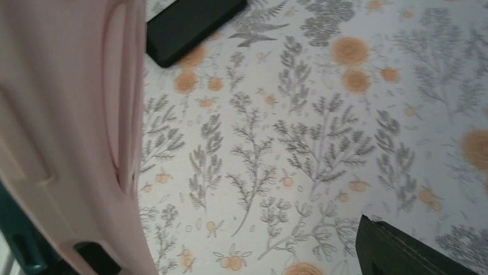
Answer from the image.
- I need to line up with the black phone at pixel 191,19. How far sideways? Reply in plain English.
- For the black phone at pixel 191,19: 3.2 inches left.
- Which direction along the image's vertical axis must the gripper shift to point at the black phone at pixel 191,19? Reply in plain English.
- In the picture, up.
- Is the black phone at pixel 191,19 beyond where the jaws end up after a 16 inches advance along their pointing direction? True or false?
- False.
